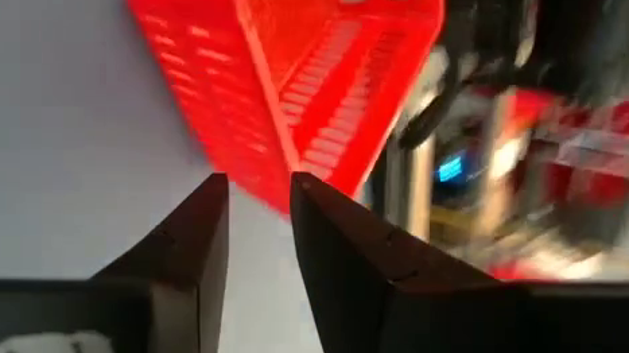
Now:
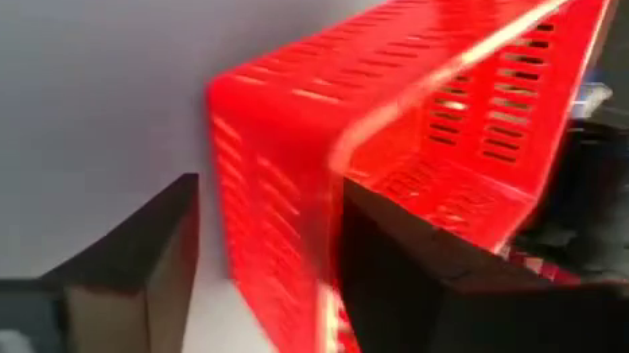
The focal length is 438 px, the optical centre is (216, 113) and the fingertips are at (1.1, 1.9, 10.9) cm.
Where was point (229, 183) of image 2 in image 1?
[173, 71]
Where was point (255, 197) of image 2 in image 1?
[197, 69]
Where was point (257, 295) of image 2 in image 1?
[232, 162]
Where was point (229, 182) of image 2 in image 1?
[173, 70]
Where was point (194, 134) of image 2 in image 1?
[126, 39]
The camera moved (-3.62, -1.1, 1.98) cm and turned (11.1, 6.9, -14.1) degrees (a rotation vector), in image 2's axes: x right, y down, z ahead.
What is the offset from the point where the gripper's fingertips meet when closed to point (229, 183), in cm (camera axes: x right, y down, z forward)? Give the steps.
In image 1: (173, 71)
Lens distortion: small
Without the rotation = (173, 71) rotated by (-11.1, -6.9, 14.1) degrees = (121, 139)
Shift in x = 121 - 229 = -108 px
Pixels from centre = 121 - 216 = -95 px
Depth = (focal length * move right - pixels from centre * move ahead) / shift = (438 * (-3.62) - (-95) * 1.98) / (-108) = (-1585.56 - (-188.1)) / (-108) = -1397.46 / (-108) = 12.9 cm
Right of the camera = (x - centre x) * depth / focal length = (229 - 216) * 12.9 / 438 = 0.4 cm
Down from the camera = (y - centre y) * depth / focal length = (183 - 113) * 12.9 / 438 = 2.1 cm
Offset = (right, down, depth) - fingertips = (0.4, 2.1, 12.9) - (1.1, 1.9, 10.9) = (-0.7, 0.2, 2.0) cm
Would the fingertips close on that exact spot? no
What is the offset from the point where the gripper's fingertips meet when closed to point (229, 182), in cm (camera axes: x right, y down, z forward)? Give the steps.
In image 1: (173, 70)
Lens distortion: small
Without the rotation = (173, 70) rotated by (-11.1, -6.9, 14.1) degrees = (121, 138)
Shift in x = 121 - 229 = -108 px
Pixels from centre = 121 - 216 = -95 px
Depth = (focal length * move right - pixels from centre * move ahead) / shift = (438 * (-3.62) - (-95) * 1.98) / (-108) = (-1585.56 - (-188.1)) / (-108) = -1397.46 / (-108) = 12.9 cm
Right of the camera = (x - centre x) * depth / focal length = (229 - 216) * 12.9 / 438 = 0.4 cm
Down from the camera = (y - centre y) * depth / focal length = (182 - 113) * 12.9 / 438 = 2.0 cm
Offset = (right, down, depth) - fingertips = (0.4, 2.0, 12.9) - (1.1, 1.9, 10.9) = (-0.7, 0.1, 2.0) cm
Would the fingertips close on that exact spot? no
